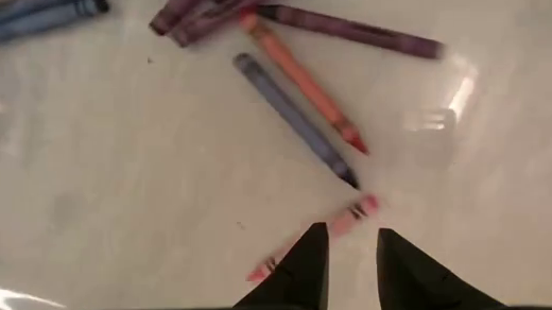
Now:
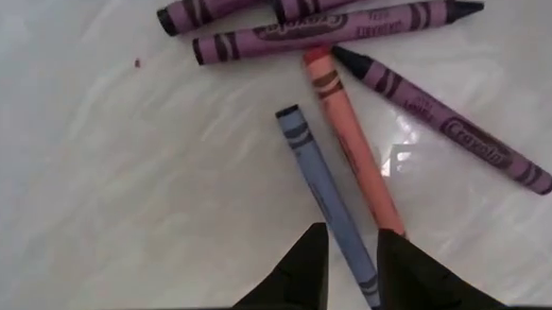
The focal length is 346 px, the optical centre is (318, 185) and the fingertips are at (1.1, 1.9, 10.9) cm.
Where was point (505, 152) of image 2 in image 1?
[392, 35]
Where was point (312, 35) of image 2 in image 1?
[237, 4]
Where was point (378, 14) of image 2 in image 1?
out of view
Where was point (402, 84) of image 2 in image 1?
[306, 15]
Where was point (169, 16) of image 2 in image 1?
[154, 25]
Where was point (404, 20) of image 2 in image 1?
out of view
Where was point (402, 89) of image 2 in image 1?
[308, 20]
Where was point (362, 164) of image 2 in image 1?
[300, 80]
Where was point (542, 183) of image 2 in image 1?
[427, 48]
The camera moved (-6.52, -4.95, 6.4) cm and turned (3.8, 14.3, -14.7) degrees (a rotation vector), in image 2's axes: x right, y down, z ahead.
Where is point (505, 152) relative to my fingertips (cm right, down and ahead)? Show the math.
Same point in image 1: (392, 35)
Lens distortion: small
Corrected for the turn = (392, 35) rotated by (-3.8, -14.3, 14.7) degrees = (335, 77)
Parallax in x = 335 - 505 = -170 px
Pixels from centre = 335 - 318 = 17 px
Depth = (focal length * move right - pixels from centre * move ahead) / parallax = (346 * (-6.52) - 17 * 6.4) / (-170) = (-2255.92 - 108.8) / (-170) = -2364.72 / (-170) = 13.9 cm
Right of the camera = (x - centre x) * depth / focal length = (505 - 318) * 13.9 / 346 = 7.5 cm
Down from the camera = (y - centre y) * depth / focal length = (152 - 185) * 13.9 / 346 = -1.3 cm
Offset = (right, down, depth) - fingertips = (7.5, -1.3, 13.9) - (1.1, 1.9, 10.9) = (6.4, -3.2, 3.0) cm
If I closed now, would that point be between the fingertips? no
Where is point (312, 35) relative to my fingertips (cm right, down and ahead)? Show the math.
Same point in image 1: (237, 4)
Lens distortion: small
Corrected for the turn = (237, 4) rotated by (-3.8, -14.3, 14.7) degrees = (194, -6)
Parallax in x = 194 - 312 = -118 px
Pixels from centre = 194 - 318 = -124 px
Depth = (focal length * move right - pixels from centre * move ahead) / parallax = (346 * (-6.52) - (-124) * 6.4) / (-118) = (-2255.92 - (-793.6)) / (-118) = -1462.32 / (-118) = 12.4 cm
Right of the camera = (x - centre x) * depth / focal length = (312 - 318) * 12.4 / 346 = -0.2 cm
Down from the camera = (y - centre y) * depth / focal length = (35 - 185) * 12.4 / 346 = -5.4 cm
Offset = (right, down, depth) - fingertips = (-0.2, -5.4, 12.4) - (1.1, 1.9, 10.9) = (-1.3, -7.3, 1.5) cm
If I closed now, would that point be between the fingertips? no
